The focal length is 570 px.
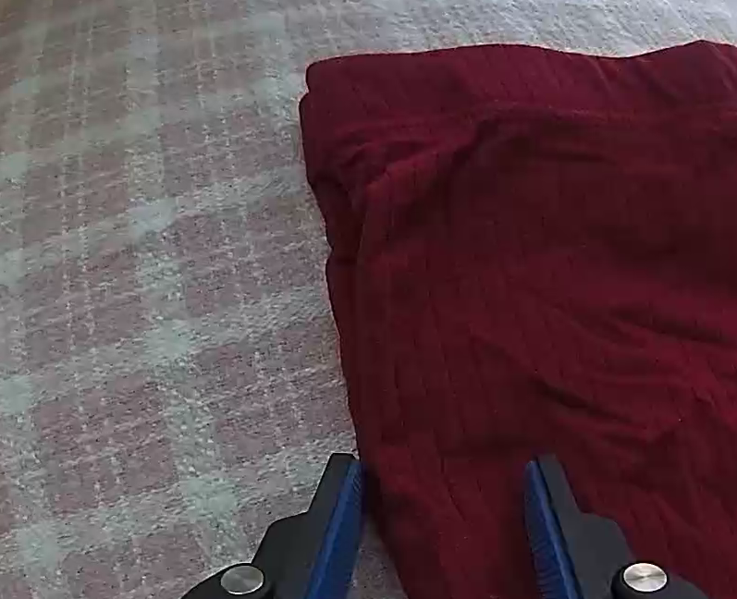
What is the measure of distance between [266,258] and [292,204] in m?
0.018

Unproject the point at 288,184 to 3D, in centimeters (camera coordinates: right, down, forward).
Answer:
(-2.3, -3.3, 16.3)

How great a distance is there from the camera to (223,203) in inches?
6.24

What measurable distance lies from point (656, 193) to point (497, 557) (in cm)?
11.1

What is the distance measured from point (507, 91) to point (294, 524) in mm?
136

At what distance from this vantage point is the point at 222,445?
5.08 inches

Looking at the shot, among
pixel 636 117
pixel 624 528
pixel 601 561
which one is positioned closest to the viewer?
pixel 601 561

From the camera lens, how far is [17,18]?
0.196m

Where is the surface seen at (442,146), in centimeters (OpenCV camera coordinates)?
(2.0, -4.2, 15.4)

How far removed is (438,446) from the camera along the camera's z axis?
126mm

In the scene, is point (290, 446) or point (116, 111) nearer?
point (290, 446)

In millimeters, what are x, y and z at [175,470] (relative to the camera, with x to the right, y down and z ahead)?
(-46, 39, 126)

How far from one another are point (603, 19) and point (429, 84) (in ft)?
0.375

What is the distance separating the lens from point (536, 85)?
166 mm

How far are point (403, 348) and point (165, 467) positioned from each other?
2.52 inches

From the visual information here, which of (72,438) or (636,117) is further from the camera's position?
(636,117)

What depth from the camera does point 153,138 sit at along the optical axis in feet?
0.551

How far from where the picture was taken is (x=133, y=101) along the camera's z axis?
0.175 metres

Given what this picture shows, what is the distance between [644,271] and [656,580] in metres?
0.099

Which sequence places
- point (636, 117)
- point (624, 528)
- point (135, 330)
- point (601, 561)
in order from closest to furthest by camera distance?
point (601, 561) < point (624, 528) < point (135, 330) < point (636, 117)

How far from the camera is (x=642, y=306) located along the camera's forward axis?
0.468 ft

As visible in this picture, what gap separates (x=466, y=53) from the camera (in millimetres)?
172

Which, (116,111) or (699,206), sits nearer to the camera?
(699,206)
